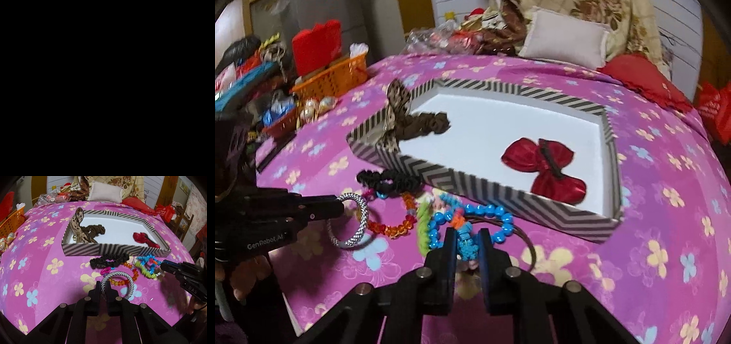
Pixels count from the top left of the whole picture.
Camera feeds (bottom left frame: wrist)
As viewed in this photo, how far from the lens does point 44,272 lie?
5.32 inches

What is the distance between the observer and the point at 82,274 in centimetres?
14.9

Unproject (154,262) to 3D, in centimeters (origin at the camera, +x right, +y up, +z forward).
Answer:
(13.5, 0.1, 17.9)

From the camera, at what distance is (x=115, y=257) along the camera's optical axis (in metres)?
0.170

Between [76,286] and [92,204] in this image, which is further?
[92,204]

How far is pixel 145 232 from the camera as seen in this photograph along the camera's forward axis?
0.303m

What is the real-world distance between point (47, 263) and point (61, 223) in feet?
0.640

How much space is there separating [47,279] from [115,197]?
3.259 feet

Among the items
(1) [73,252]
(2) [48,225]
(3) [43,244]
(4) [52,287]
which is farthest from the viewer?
(2) [48,225]

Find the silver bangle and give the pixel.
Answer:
(124, 278)

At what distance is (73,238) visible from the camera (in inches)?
7.59

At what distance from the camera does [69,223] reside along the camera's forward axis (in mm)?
189

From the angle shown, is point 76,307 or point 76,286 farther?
point 76,286

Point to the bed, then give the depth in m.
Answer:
(38,266), 0.140 m

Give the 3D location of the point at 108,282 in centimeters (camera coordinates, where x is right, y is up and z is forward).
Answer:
(0.6, -3.0, 11.4)

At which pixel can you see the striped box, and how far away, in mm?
[82,250], 160 mm

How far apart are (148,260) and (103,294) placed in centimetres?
15.2

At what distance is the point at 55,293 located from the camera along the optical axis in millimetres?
117

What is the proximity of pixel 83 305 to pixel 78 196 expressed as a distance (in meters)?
0.975

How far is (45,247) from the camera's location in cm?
17.4
